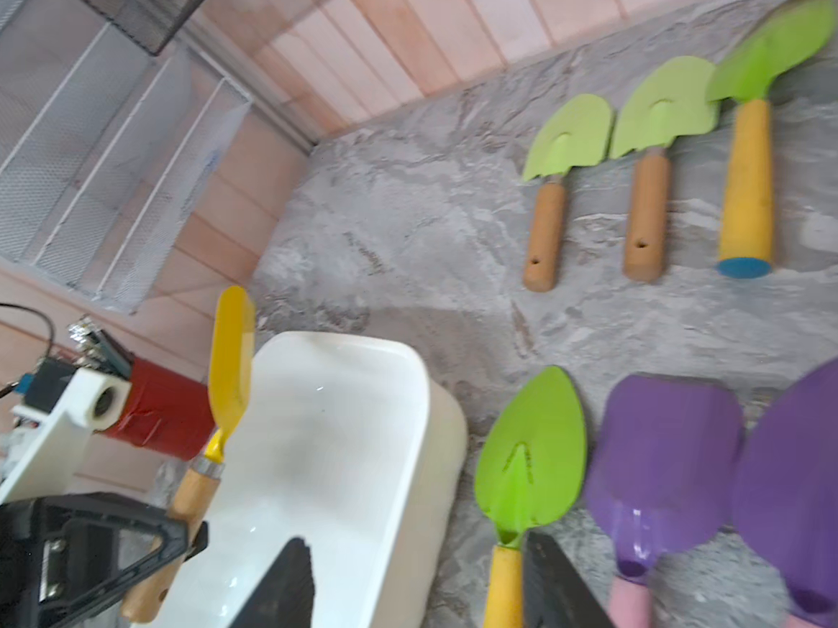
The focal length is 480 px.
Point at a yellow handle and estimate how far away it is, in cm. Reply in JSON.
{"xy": [746, 228], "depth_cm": 26.3}
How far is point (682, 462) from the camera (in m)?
0.238
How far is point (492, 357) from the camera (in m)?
0.370
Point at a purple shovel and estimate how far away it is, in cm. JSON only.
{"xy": [659, 476], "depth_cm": 23.9}
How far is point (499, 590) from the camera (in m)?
0.260
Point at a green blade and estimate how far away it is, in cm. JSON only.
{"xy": [530, 470], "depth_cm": 28.2}
